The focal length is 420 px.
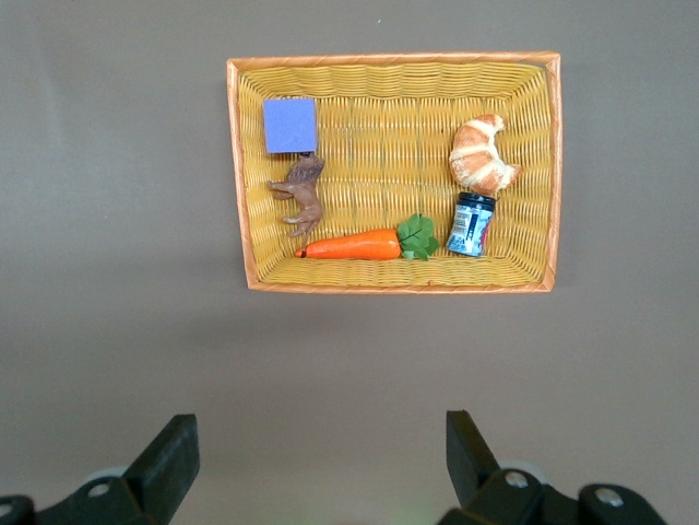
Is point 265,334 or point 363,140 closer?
point 363,140

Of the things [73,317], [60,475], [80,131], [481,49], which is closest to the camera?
[481,49]

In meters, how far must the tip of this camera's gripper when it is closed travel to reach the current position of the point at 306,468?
0.559

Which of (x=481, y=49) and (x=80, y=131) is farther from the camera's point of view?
(x=80, y=131)

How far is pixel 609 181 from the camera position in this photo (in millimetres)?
564

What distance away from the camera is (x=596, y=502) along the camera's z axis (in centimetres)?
9.4

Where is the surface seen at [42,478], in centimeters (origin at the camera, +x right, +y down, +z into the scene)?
(-49.9, 34.5, 67.6)

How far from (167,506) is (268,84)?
49.8 centimetres

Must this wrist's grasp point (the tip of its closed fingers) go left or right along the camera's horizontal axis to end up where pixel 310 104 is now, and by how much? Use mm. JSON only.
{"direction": "left", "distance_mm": 37}

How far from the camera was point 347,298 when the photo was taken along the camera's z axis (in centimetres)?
60.7

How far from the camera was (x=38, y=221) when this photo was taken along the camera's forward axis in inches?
23.88

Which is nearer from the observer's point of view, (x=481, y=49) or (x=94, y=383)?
(x=481, y=49)

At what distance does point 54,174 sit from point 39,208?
0.180 feet

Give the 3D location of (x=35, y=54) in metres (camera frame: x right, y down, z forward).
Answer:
(-0.428, -0.284, 0.568)

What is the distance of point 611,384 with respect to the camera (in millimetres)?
613

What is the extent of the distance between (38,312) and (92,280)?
0.102 metres

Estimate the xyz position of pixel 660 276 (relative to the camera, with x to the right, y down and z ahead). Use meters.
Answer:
(0.429, 0.017, 0.583)

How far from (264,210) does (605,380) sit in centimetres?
54.4

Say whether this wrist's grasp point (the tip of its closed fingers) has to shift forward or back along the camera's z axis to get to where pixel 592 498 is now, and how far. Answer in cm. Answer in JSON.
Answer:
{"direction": "back", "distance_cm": 6.8}

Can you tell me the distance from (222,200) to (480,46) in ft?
1.313

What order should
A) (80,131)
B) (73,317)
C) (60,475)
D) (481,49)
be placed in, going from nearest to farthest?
(481,49) → (80,131) → (73,317) → (60,475)

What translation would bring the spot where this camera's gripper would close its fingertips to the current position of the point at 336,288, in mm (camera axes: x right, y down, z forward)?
(-8, -29, 375)

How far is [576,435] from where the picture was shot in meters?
0.629

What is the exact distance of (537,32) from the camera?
53.7 centimetres

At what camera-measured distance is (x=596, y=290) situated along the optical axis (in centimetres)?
59.0

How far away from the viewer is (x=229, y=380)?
25.04 inches

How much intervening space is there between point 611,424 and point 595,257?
25.6 centimetres
